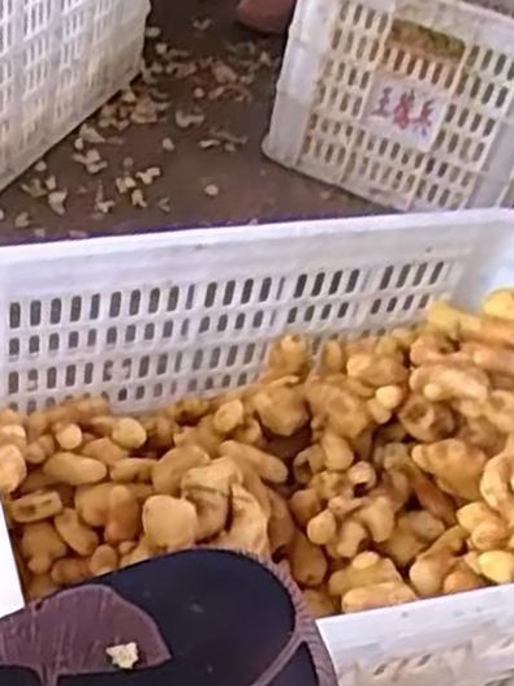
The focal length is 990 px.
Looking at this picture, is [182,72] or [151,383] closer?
[151,383]

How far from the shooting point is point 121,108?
1376 mm

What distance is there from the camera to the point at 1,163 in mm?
1210

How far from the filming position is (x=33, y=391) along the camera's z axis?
2.697ft

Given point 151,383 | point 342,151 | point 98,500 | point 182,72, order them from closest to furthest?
point 98,500 → point 151,383 → point 342,151 → point 182,72

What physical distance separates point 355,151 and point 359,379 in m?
0.56

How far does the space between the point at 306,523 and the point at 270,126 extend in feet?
2.40

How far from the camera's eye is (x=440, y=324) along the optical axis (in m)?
0.90

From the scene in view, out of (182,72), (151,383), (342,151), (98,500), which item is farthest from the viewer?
(182,72)

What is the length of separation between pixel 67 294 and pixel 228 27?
98.4cm

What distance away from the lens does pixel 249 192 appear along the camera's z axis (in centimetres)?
137.6

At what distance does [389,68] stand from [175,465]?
68.3cm

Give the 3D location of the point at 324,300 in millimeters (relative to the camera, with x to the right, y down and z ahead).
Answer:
(57, -36, 875)

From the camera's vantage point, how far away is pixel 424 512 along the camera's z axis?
852 millimetres

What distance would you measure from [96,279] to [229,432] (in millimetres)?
171

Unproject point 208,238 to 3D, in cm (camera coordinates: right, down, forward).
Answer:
(-3.9, -8.1, 78.6)

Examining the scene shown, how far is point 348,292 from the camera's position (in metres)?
0.88

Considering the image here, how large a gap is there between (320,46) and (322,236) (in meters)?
0.53

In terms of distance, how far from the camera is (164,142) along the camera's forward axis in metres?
1.35

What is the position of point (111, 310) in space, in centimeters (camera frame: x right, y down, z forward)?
(-11.8, -2.6, 79.0)

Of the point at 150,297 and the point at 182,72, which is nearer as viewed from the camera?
the point at 150,297

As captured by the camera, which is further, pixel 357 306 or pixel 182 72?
pixel 182 72

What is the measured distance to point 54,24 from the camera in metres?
1.20
